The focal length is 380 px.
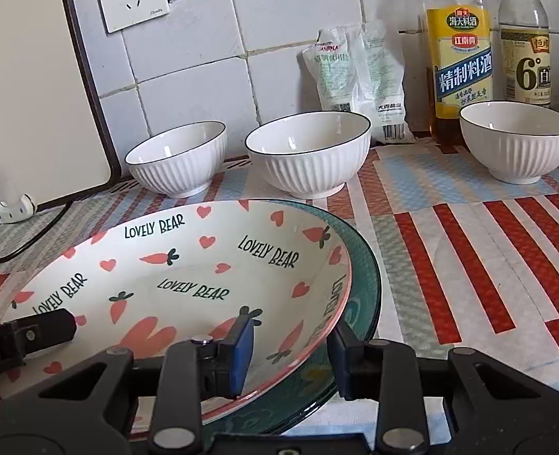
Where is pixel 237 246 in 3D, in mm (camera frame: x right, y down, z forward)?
(-25, 11, 232)

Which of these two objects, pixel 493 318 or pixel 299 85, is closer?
pixel 493 318

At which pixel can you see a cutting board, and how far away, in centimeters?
(24, 81), 42.8 centimeters

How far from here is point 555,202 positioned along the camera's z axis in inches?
11.07

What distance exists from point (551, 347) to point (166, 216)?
0.252 m

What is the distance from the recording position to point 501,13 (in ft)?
1.169

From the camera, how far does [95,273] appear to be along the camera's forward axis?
227 mm

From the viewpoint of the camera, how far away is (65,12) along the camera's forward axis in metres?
0.387

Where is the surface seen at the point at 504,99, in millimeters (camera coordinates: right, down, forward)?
(284, -165, 414)

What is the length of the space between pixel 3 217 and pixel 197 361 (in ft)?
1.908

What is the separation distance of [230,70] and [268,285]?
0.346 m

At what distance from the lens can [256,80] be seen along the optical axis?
1.523 feet

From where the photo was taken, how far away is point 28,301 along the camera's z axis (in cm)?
20.0

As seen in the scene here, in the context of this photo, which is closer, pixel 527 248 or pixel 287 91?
pixel 527 248

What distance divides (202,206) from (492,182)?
268mm

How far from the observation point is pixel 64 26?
1.297 feet

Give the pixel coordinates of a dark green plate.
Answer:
[362,290]

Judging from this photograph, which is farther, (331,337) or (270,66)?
(270,66)

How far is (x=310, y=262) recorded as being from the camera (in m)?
0.192
